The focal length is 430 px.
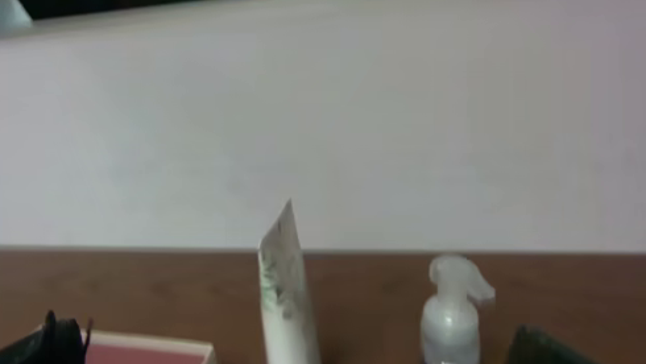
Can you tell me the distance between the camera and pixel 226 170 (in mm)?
643

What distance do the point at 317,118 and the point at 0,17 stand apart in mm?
516

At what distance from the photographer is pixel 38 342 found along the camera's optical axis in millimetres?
76

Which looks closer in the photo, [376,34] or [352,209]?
[376,34]

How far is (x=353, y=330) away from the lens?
1.640 ft

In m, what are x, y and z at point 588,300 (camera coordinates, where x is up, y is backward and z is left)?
(-0.142, -0.525, -0.316)

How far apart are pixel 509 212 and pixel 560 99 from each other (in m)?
0.16

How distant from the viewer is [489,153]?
582mm

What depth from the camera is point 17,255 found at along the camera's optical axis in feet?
2.35

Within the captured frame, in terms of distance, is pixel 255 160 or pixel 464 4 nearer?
pixel 464 4

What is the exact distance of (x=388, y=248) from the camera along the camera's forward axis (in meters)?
0.66

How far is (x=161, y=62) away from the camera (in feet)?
1.94

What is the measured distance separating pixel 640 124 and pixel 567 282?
0.21 metres

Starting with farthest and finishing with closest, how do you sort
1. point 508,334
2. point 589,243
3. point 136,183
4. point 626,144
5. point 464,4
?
point 136,183 > point 589,243 > point 626,144 > point 464,4 > point 508,334

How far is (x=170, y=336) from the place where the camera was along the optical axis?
1.658 feet

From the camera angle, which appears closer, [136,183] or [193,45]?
[193,45]

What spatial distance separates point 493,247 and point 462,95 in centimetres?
23.0

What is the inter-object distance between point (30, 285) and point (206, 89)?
1.351 ft

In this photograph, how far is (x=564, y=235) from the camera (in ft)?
2.01

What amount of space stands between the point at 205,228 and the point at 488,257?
0.43 metres

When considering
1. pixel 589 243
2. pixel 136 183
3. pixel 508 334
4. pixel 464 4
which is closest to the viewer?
pixel 508 334

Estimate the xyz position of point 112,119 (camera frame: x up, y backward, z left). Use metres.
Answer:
(0.095, -0.634, 0.321)

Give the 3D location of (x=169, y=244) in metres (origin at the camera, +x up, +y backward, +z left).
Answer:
(-0.107, -0.710, 0.263)
